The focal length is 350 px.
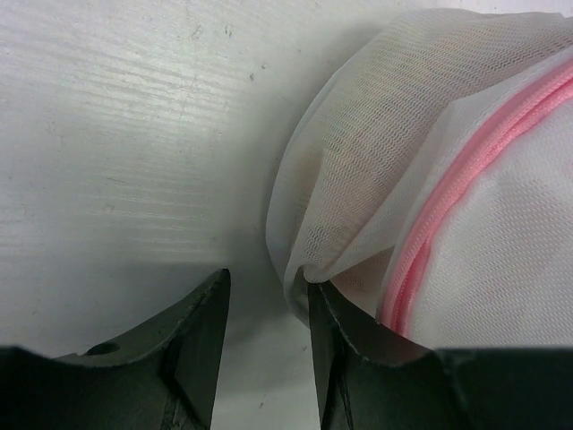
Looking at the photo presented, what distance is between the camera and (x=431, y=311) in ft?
0.330

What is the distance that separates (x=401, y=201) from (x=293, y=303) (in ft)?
0.219

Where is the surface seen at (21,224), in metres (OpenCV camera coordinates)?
(-0.084, 0.002, 0.107)

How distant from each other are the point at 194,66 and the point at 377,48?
0.067 m

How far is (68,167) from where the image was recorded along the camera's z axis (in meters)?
0.110

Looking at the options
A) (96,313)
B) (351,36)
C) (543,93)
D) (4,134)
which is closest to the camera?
(543,93)

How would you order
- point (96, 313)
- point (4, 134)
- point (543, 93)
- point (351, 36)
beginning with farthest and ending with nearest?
point (351, 36) > point (96, 313) > point (4, 134) > point (543, 93)

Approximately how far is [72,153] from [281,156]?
78mm

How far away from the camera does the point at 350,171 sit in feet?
0.384

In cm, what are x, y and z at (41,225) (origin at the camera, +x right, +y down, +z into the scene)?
(-8.0, 0.2, 11.0)

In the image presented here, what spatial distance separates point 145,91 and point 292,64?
0.061 metres

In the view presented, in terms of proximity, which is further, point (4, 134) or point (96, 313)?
point (96, 313)

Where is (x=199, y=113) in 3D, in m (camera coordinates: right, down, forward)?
(-0.034, -0.039, 0.129)

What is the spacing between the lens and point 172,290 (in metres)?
0.140

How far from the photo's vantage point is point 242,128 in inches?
5.48

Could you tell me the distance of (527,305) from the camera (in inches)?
3.76

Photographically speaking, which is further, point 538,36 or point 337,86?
point 337,86

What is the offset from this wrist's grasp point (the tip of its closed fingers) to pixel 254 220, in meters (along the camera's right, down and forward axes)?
(-0.008, -0.023, 0.004)

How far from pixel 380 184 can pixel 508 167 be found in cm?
3.8

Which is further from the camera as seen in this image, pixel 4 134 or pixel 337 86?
pixel 337 86

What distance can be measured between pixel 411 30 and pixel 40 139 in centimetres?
12.7

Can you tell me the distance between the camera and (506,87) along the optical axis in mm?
84

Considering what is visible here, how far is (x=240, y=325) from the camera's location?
0.162m

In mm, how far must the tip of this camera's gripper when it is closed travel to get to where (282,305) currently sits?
31

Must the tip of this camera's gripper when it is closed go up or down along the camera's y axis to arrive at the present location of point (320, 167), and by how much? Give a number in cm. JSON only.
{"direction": "up", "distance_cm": 4.2}

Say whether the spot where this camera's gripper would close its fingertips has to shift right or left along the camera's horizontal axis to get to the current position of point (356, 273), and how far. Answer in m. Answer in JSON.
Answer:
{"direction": "right", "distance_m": 0.032}

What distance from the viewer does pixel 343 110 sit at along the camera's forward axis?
126mm
